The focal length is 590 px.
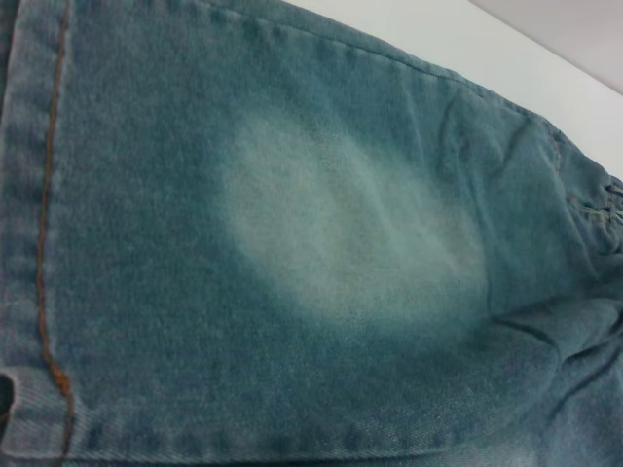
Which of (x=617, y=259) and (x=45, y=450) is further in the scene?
(x=617, y=259)

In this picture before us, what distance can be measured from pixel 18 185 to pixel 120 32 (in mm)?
75

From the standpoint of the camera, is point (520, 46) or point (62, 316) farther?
point (520, 46)

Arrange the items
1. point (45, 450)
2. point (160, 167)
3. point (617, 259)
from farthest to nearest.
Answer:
point (617, 259), point (160, 167), point (45, 450)

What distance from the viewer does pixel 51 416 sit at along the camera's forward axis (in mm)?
151

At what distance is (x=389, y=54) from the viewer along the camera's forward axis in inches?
13.33

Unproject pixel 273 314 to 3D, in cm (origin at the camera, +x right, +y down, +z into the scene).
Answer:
(-1.2, 3.0, 22.6)

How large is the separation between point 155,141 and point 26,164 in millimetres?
48

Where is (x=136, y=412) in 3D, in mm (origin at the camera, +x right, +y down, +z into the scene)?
(-48, 50, 170)

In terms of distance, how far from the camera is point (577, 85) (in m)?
0.573

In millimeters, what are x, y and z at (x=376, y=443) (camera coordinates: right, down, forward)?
(25, 72, 208)

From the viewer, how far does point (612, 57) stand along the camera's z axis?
57.9cm

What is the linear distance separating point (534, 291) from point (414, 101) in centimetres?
13.8

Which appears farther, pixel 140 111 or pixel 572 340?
pixel 572 340

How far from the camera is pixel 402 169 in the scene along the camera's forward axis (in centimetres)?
31.6

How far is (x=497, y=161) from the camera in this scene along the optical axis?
383 millimetres

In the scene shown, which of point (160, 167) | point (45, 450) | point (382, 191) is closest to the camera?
point (45, 450)

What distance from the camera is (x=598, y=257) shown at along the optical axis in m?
0.436

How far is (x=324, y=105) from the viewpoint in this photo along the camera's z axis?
288 millimetres

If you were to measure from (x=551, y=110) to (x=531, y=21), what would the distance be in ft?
0.250

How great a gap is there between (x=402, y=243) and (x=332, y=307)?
6.5cm

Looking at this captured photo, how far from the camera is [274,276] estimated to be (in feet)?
0.764

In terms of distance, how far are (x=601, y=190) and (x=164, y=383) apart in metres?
0.415
